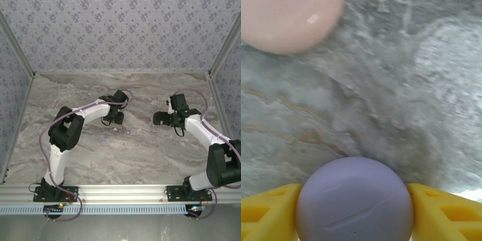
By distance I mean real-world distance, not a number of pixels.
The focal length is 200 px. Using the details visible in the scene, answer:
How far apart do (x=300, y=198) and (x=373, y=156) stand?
0.119ft

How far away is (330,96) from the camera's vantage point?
8.8 cm

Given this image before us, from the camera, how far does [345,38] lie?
84mm

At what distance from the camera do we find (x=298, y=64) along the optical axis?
0.281 ft

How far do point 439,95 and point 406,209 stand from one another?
50mm

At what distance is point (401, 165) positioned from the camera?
93mm

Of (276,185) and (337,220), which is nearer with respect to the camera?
(337,220)

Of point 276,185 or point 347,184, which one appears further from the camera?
point 276,185

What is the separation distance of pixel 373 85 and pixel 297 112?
36 millimetres

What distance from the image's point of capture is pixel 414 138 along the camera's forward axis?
0.091 meters

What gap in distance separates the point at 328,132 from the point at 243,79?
1.80 inches

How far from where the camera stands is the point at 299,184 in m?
0.087

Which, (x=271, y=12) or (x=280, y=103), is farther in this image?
(x=280, y=103)

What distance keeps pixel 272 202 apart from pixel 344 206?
0.026 m

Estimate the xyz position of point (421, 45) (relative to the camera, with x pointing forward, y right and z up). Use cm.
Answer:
(8.5, 2.5, 3.2)

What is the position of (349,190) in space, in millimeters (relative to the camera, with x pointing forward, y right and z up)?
(72, -5, -26)

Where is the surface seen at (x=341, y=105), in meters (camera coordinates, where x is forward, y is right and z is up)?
(0.088, -0.009, 0.007)

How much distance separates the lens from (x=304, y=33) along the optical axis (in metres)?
0.069

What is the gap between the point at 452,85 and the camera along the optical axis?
0.087 meters

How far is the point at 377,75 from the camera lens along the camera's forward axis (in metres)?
0.086

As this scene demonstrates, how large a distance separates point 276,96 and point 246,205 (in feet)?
0.150
